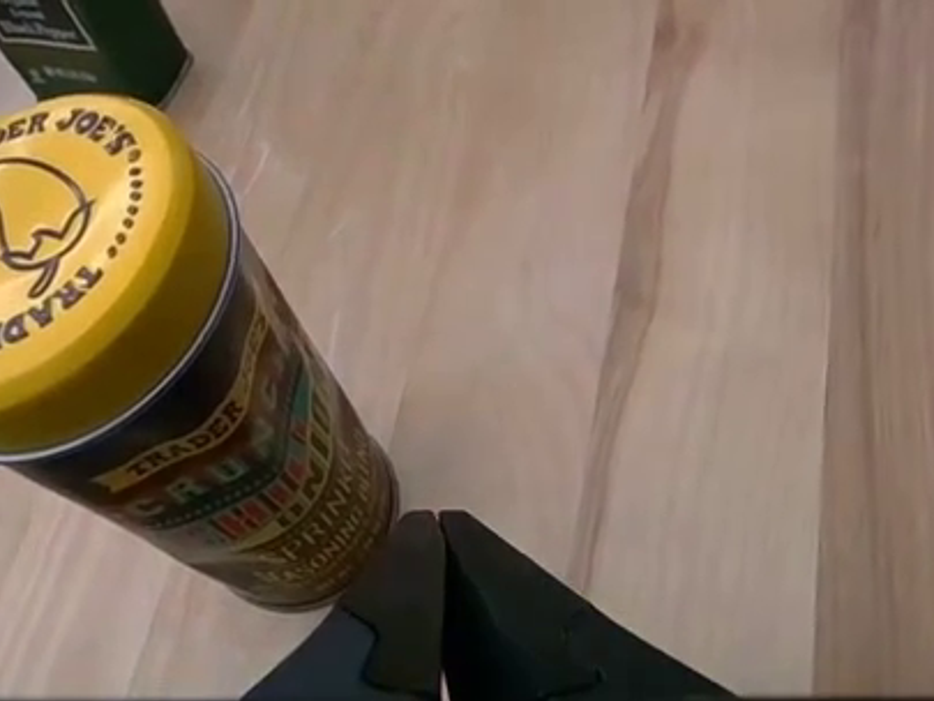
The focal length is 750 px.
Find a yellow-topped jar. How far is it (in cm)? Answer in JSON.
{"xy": [81, 335], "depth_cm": 8.0}
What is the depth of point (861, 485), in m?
0.152
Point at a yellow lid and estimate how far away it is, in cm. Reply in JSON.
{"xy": [44, 268], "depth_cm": 8.5}
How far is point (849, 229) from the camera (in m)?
0.176
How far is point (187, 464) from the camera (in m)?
0.104
